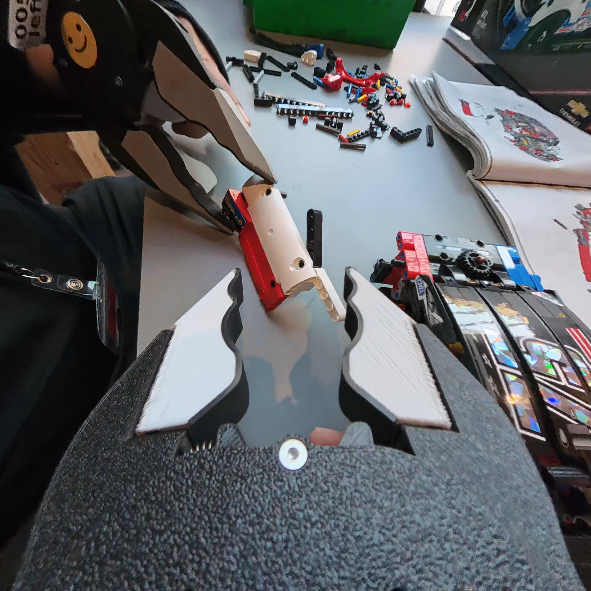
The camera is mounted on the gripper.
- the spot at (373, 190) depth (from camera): 0.270 m
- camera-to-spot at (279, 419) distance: 0.152 m
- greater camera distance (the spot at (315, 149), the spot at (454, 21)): the spot at (454, 21)
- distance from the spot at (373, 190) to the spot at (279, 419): 0.243 m
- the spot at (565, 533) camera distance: 0.091 m
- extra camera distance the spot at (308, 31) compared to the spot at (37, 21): 0.297 m
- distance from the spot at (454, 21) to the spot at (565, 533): 0.930 m
